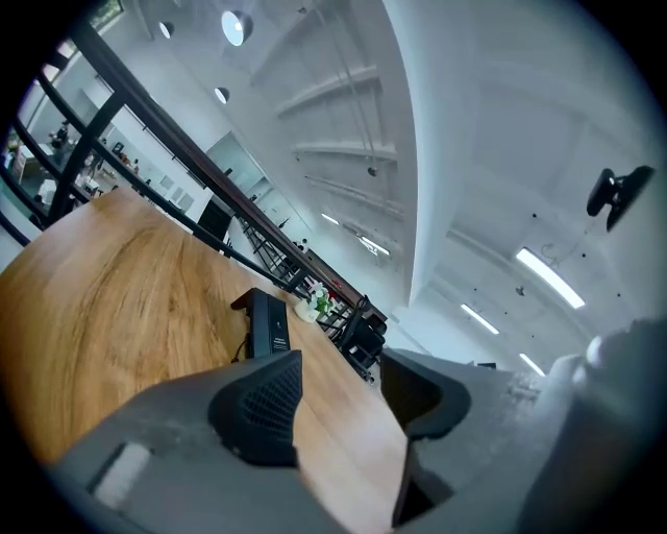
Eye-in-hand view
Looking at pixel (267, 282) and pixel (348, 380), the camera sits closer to pixel (348, 380).
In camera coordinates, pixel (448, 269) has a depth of 376.1 centimeters.
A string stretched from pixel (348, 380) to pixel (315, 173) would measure 620.6 centimeters.
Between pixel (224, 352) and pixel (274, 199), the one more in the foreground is pixel (224, 352).
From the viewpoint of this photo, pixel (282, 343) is 34.9 centimeters away.
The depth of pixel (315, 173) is 521.9 centimeters.
